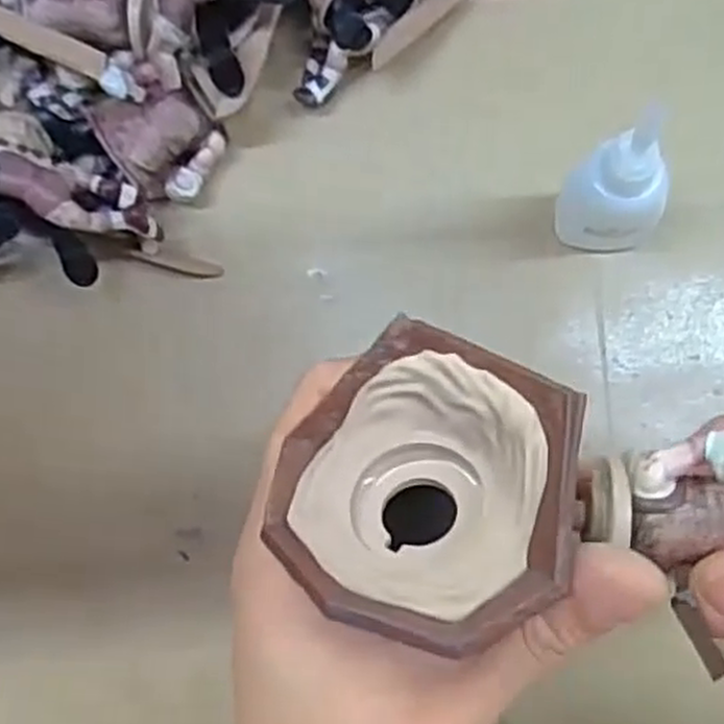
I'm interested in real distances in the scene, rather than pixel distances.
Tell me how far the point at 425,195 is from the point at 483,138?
29mm

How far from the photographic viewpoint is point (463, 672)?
164 millimetres

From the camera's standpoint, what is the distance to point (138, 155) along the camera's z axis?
29.8 centimetres

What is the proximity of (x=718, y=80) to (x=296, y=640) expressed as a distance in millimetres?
250

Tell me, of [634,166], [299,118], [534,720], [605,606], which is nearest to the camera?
[605,606]

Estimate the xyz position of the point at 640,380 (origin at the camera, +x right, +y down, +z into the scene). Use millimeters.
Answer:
(101, 7, 295)

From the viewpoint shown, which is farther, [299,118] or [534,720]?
[299,118]

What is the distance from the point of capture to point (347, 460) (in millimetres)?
178

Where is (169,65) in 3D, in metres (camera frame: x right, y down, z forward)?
(-0.056, -0.087, 0.284)

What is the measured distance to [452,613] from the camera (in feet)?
0.501

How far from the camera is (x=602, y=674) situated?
290 millimetres

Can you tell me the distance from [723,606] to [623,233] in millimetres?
156

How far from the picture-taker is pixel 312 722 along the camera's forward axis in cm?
17.2

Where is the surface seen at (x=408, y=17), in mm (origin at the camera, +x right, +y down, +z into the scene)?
(18, -114, 306)

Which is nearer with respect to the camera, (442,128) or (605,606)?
(605,606)

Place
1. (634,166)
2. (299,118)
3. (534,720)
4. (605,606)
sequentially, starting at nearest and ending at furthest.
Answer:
(605,606), (634,166), (534,720), (299,118)

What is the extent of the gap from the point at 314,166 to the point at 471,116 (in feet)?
0.192

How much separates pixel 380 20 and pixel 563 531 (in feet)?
0.698

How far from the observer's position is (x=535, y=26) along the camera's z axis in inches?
12.39

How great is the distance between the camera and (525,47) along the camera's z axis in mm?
314

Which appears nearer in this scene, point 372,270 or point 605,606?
point 605,606

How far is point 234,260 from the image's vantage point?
0.317 metres

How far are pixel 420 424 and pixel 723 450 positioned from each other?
6.2 cm
